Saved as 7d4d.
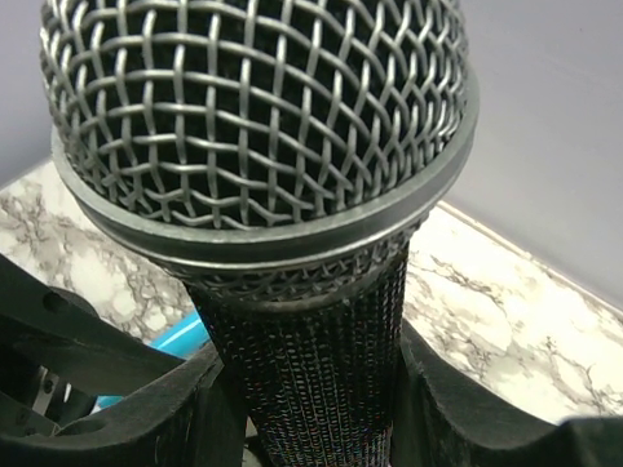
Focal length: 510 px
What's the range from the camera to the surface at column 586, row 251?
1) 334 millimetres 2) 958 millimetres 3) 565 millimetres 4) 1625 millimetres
3
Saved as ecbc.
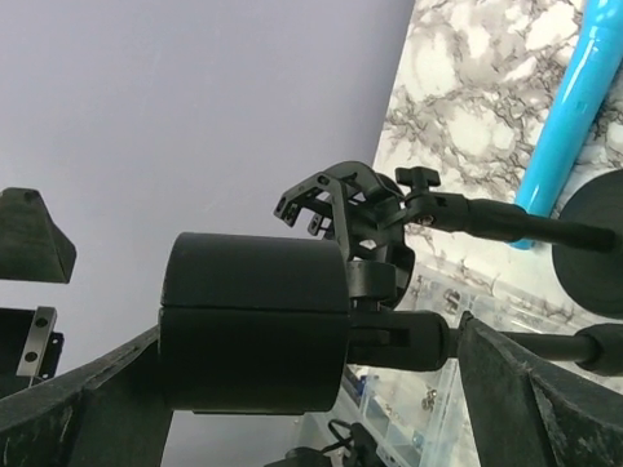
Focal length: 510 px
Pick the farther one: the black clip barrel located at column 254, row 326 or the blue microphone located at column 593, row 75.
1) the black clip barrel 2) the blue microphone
2
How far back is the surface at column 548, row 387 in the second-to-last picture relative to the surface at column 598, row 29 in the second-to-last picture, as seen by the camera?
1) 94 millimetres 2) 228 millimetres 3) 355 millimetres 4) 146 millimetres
1
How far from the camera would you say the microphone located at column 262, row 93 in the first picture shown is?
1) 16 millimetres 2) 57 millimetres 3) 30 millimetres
2
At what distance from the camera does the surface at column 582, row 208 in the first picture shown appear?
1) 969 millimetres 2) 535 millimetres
2
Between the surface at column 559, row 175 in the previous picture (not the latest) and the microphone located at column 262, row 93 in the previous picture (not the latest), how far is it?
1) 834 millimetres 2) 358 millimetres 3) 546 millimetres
3
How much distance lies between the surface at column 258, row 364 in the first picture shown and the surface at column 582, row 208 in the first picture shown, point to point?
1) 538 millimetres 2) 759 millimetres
1
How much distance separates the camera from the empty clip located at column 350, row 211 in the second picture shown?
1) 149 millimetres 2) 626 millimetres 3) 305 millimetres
3
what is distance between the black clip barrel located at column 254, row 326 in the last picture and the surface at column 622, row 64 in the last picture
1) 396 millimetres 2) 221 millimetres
1
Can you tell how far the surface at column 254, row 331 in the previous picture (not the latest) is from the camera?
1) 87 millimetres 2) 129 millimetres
1
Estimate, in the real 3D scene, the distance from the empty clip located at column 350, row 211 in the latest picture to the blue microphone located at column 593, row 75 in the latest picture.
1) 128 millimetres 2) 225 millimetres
2
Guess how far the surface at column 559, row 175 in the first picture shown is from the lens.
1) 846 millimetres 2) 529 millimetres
2
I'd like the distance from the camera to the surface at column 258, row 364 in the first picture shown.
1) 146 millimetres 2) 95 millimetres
2
